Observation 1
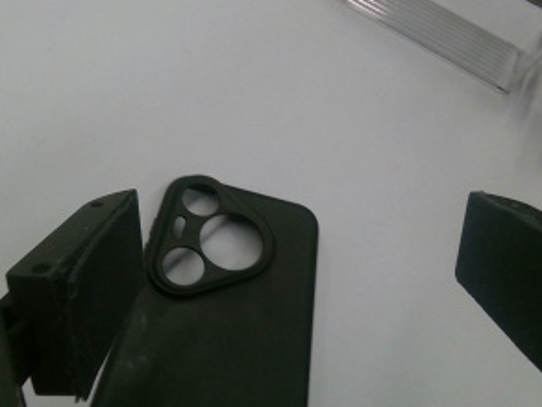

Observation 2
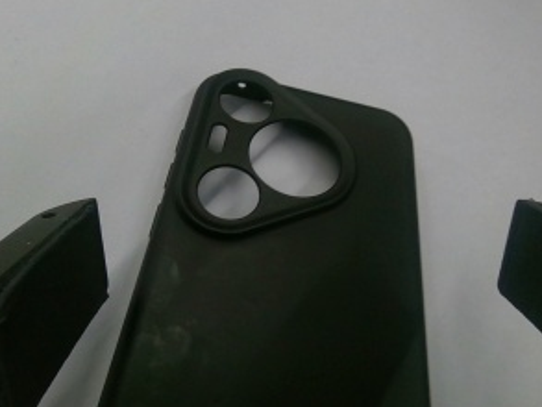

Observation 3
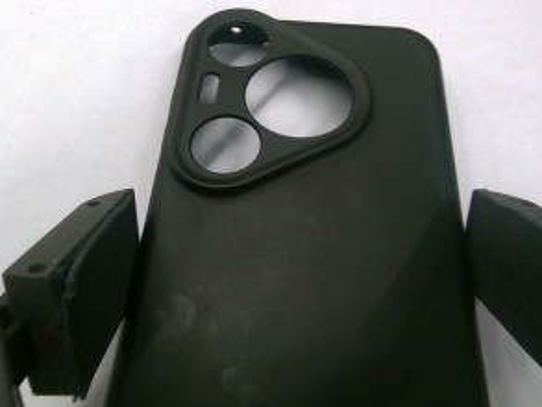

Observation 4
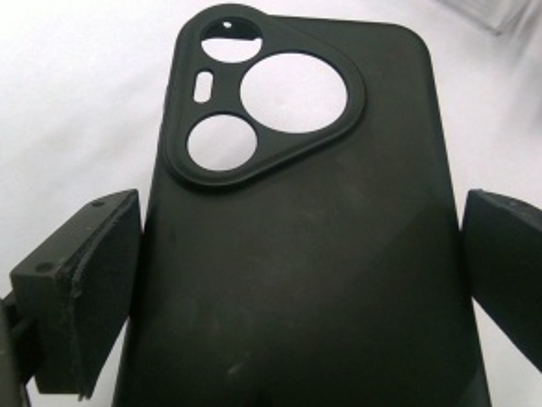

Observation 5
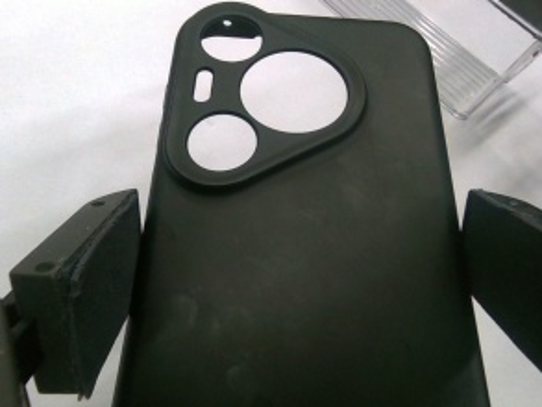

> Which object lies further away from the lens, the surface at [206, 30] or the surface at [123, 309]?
the surface at [206, 30]
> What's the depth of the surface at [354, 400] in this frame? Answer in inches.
3.0 inches
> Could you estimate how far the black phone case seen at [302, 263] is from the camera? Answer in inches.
3.3 inches
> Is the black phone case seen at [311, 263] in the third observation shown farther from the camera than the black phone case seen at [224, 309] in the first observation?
no
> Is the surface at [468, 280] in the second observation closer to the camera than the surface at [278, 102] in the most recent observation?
yes
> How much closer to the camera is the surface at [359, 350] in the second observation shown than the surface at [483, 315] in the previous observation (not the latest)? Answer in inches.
3.1 inches
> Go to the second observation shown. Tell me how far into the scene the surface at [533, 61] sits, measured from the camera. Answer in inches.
7.9 inches
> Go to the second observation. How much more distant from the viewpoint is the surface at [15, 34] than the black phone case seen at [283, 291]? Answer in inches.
1.6 inches
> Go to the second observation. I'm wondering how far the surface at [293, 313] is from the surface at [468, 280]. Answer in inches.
2.6 inches
